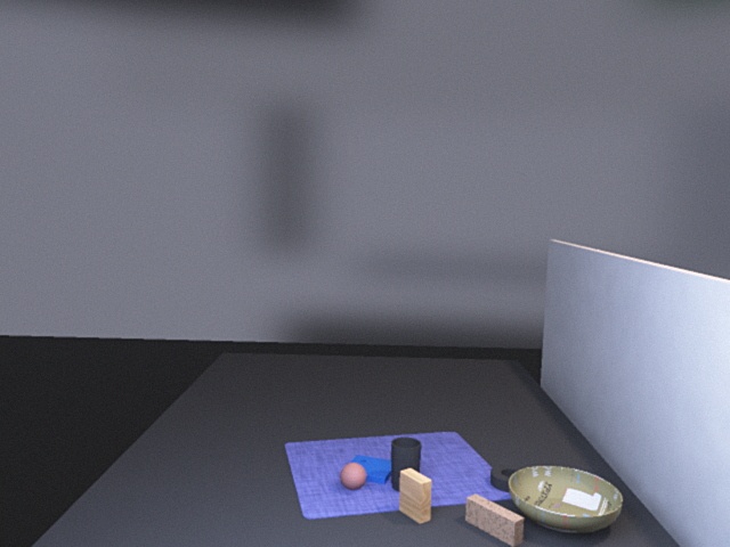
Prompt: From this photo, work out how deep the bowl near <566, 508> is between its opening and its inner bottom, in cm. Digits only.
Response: 4.0

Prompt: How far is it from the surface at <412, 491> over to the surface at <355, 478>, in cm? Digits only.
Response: 11.1

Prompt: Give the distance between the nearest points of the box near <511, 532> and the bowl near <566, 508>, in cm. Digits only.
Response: 2.3

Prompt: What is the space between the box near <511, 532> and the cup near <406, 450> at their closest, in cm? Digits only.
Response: 10.9

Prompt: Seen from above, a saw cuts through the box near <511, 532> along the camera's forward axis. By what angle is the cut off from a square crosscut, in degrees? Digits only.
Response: 51

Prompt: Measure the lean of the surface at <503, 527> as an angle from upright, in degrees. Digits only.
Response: 0

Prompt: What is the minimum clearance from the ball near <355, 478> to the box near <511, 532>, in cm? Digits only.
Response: 17.0

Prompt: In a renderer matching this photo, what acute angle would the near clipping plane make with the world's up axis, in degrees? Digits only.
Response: 7

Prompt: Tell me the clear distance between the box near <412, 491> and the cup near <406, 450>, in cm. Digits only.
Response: 4.3

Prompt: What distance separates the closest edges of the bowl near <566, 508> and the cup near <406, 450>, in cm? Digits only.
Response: 14.3

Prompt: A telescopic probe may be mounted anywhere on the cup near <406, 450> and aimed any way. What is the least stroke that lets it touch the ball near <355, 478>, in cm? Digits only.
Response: 4.1

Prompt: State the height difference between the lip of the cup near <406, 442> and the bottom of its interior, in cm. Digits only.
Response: 7.1

